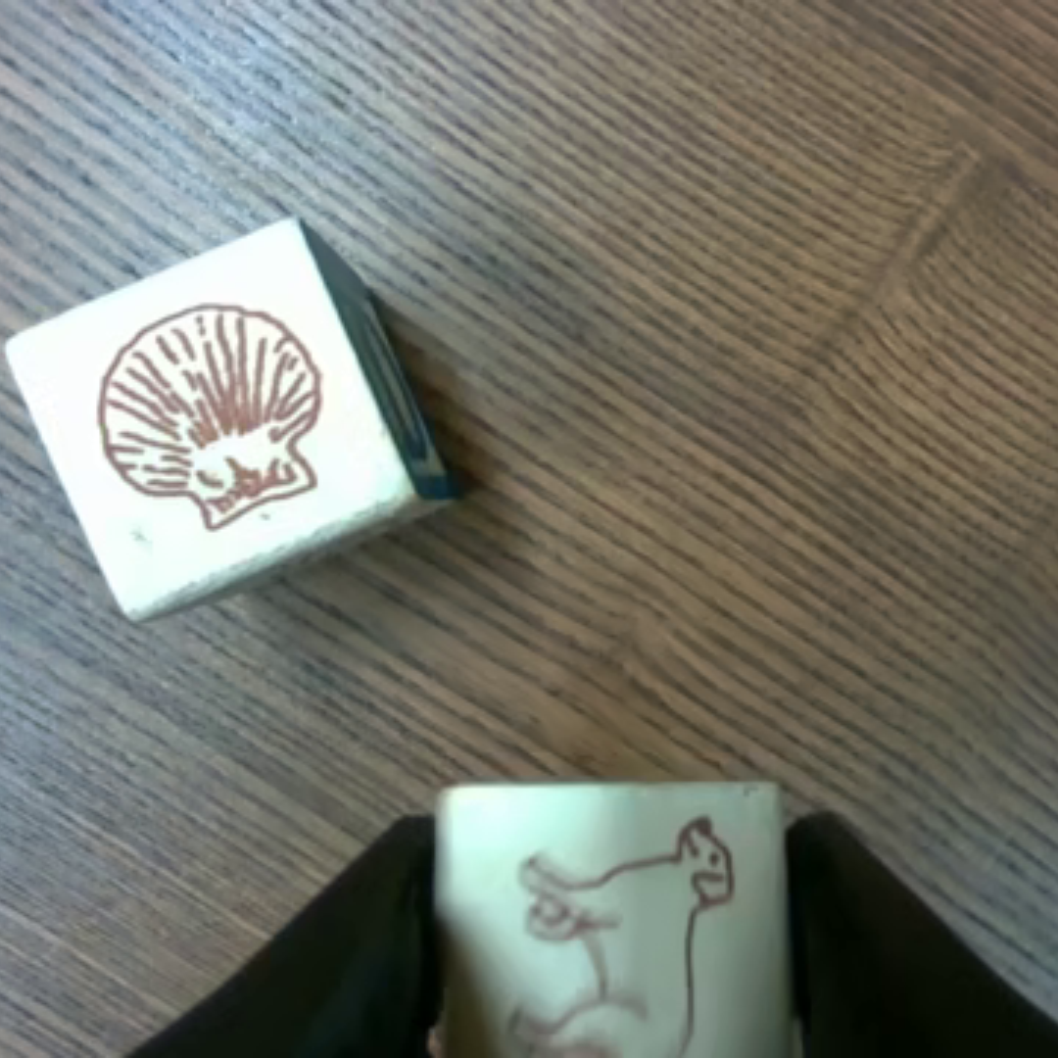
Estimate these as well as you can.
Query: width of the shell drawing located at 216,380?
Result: 2.0 centimetres.
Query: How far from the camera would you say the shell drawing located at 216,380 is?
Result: 8.9 centimetres.
